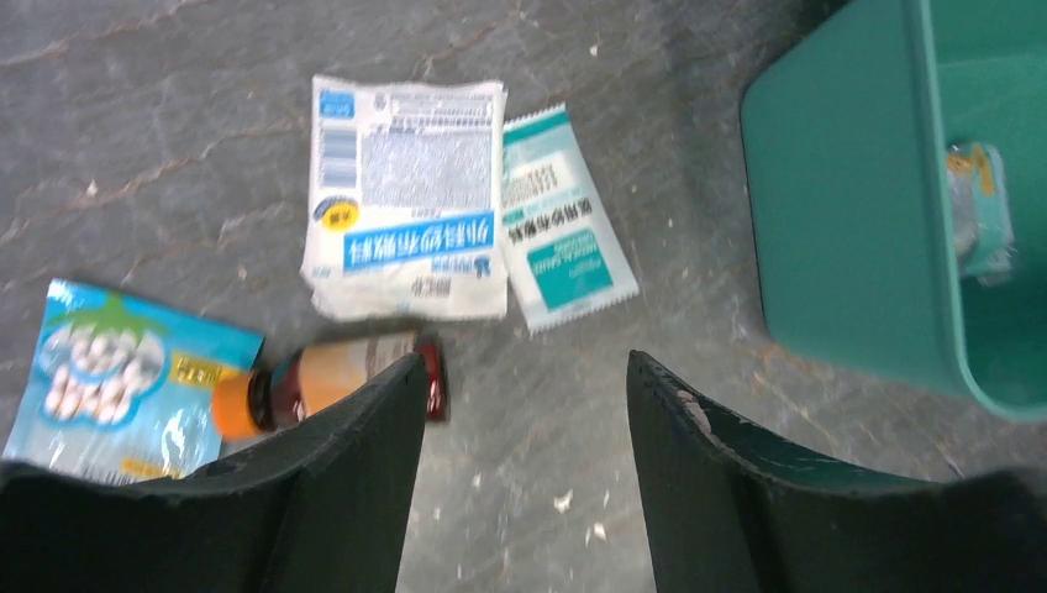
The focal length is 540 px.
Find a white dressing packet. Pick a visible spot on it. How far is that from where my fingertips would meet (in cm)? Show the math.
Where the fingertips would meet: at (524, 365), depth ≈ 14.9 cm
White dressing packet: at (401, 258), depth ≈ 25.1 cm
Ahead = object depth - fingertip depth = 25.1 - 14.9 = 10.2 cm
Right of the fingertips ≈ -5.9 cm
Down from the fingertips ≈ -3.7 cm
Total distance = √(ahead² + right² + down²) = √(10.2² + (-5.9)² + (-3.7)²) = 12.4 cm
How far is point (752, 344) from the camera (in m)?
0.28
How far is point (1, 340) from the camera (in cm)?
25.1
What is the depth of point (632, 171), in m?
0.28
